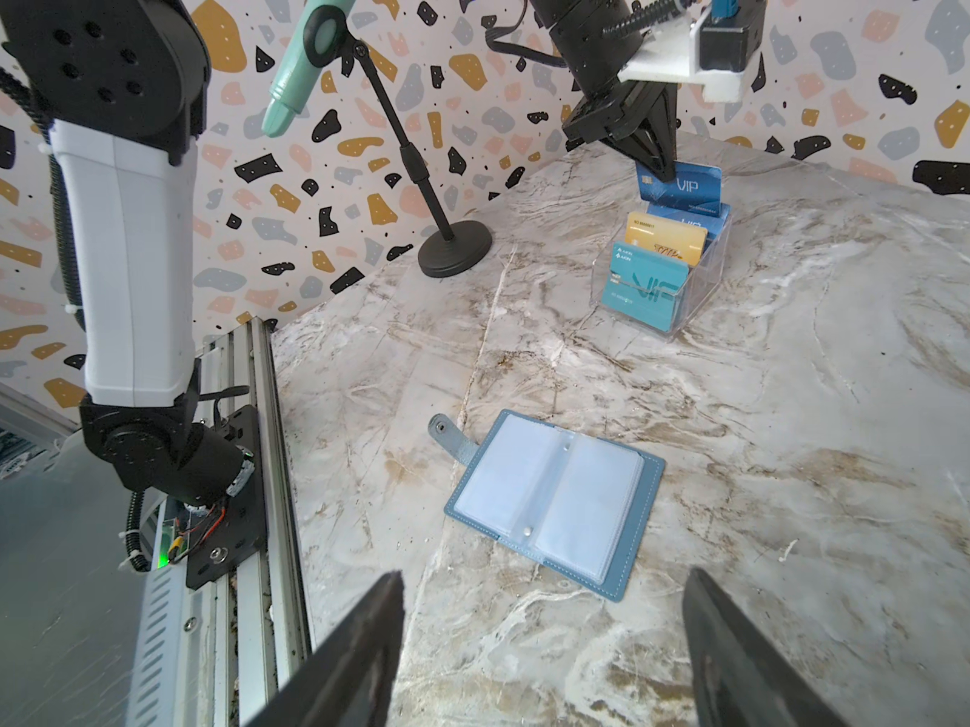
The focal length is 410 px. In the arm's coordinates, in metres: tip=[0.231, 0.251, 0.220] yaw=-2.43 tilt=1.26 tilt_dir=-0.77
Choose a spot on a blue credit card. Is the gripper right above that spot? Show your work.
Blue credit card: at (692, 192)
Spot straight below the gripper: (628, 710)
Offset right in the picture ~ 0.125 m
Offset up in the picture ~ 0.355 m
Picture right, in the arm's axes = (cos(yaw), sin(yaw)) = (cos(-2.43), sin(-2.43)) = (-0.757, -0.653)
Picture up, in the arm's axes = (-sin(yaw), cos(yaw)) = (0.653, -0.757)
Move = offset right * picture right + offset up * picture up = 0.125 * (-0.757, -0.653) + 0.355 * (0.653, -0.757) = (0.137, -0.350) m
Goal = tip + move = (0.231, 0.251) + (0.137, -0.350) = (0.368, -0.099) m
Distance to move = sqrt(0.137**2 + (-0.350)**2) = 0.376 m
Lined up (within 0.02 m)? 0.376 >= 0.02, so no
